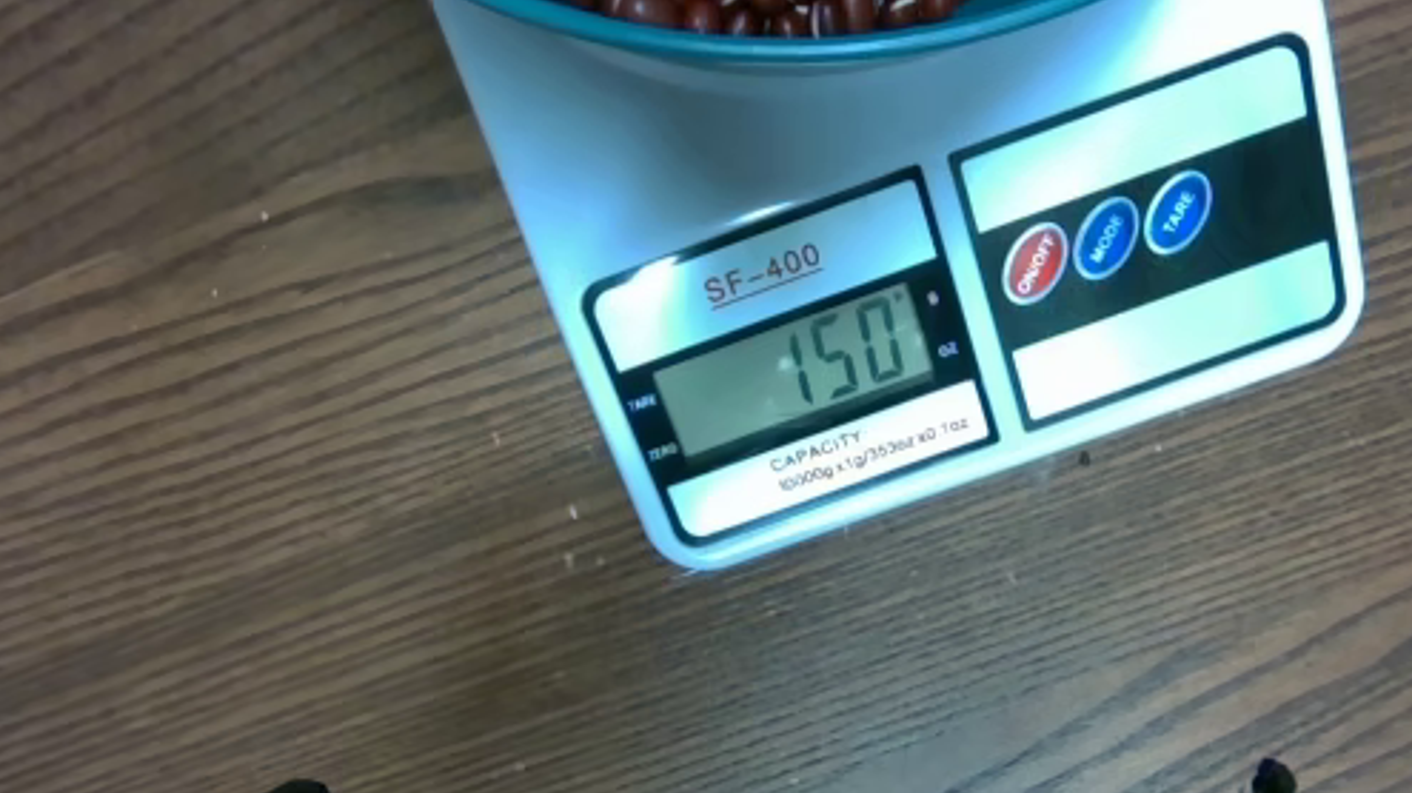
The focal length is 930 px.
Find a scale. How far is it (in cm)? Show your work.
Pixel: (908, 266)
Opposite edges: (543, 280), (1362, 280)
Apparent span = 1362 − 543 = 819 px
True span ≈ 16.0 cm
Distance from the camera = focal length × true span ÷ apparent span = 930 × 16.0 ÷ 819 = 18.2 cm
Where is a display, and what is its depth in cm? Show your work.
Pixel: (834, 360)
Opposite edges: (669, 412), (921, 329)
Apparent span = √((921 − 669)² + (412 − 329)²) = 265 px
True span ≈ 5.2 cm
Distance from the camera = focal length × true span ÷ apparent span = 930 × 5.2 ÷ 265 = 18.2 cm
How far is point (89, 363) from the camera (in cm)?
19.6
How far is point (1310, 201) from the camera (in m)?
0.177
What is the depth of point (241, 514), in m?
0.202
